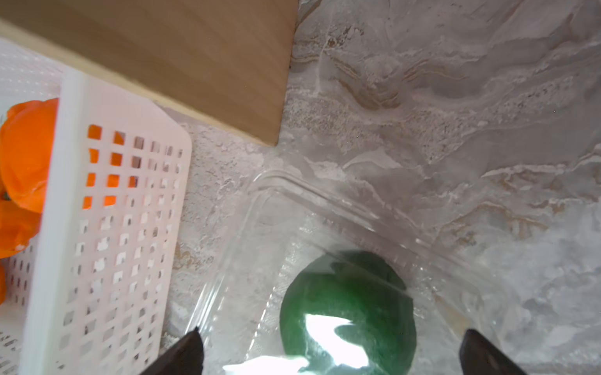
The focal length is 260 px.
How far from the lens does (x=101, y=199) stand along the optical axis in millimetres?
138

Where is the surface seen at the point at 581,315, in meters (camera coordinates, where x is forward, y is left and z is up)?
(0.127, -0.156, -0.066)

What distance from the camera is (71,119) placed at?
0.116 metres

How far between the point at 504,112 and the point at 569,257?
0.086 metres

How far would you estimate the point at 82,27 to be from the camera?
0.083m

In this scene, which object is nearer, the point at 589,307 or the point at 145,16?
the point at 145,16

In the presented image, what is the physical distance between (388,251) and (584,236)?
0.353ft

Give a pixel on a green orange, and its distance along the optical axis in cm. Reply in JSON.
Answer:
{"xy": [379, 291], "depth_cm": 11.7}

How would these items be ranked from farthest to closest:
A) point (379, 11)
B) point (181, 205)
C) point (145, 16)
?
point (181, 205), point (379, 11), point (145, 16)

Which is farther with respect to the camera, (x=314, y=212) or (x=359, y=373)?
(x=314, y=212)

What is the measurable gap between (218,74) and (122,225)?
9.3cm

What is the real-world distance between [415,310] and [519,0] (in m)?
0.189

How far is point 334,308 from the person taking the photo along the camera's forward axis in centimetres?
11.8

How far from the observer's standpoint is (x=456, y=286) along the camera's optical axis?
0.495ft

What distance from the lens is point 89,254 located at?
13.5 centimetres

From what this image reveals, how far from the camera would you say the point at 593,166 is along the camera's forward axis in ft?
0.426

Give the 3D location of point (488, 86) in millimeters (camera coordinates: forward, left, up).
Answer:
(152, -116, 58)

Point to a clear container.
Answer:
[278,183]

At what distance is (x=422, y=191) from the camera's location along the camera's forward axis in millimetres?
162
